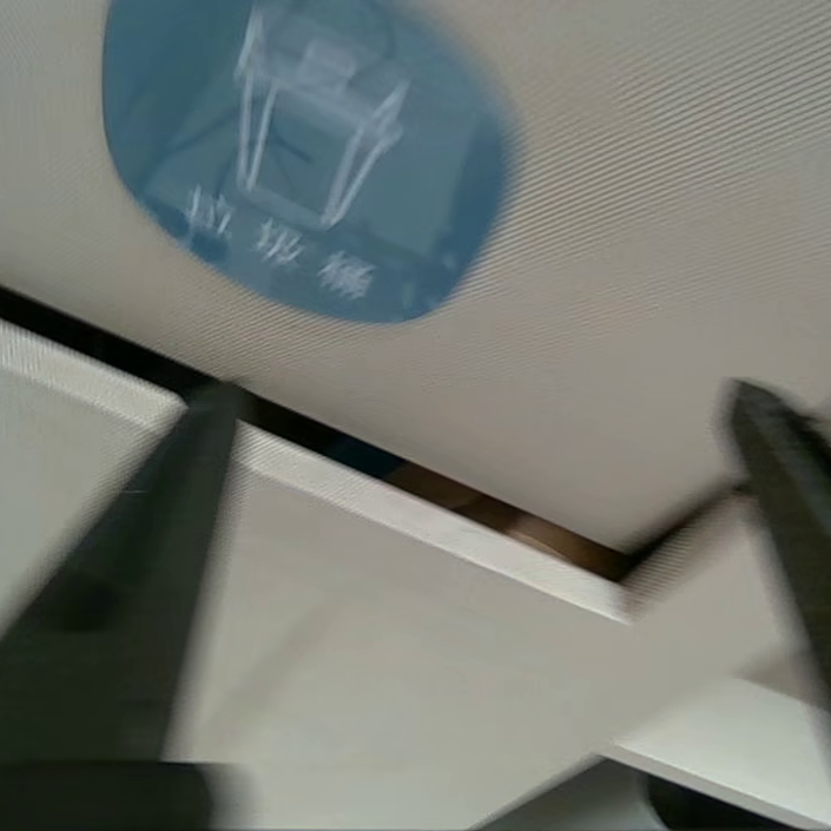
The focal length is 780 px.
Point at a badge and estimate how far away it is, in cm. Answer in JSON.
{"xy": [310, 153], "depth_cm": 17.5}
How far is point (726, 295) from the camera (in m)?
0.186
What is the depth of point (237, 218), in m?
0.192
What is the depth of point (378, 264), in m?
0.197
